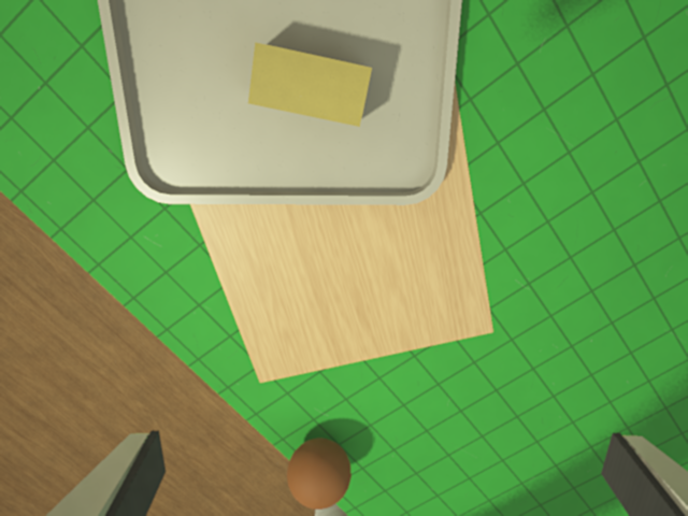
<question>What distance separates pixel (374, 299) from the camera?</question>
<answer>37.2 centimeters or so.</answer>
<question>What distance separates the tray at (271, 152) from the camera?</question>
<answer>32.5 centimeters or so.</answer>
<question>What distance separates the ball at (318, 473) from the camera?</question>
<answer>37.8 centimeters or so.</answer>
<question>What distance separates the block at (309, 84) from the camera?</question>
<answer>27.6 centimeters or so.</answer>
<question>What distance separates pixel (673, 146) from the camera?</question>
<answer>32.8 centimeters or so.</answer>
<question>What distance separates pixel (502, 126) from the camera?</question>
<answer>32.2 centimeters or so.</answer>
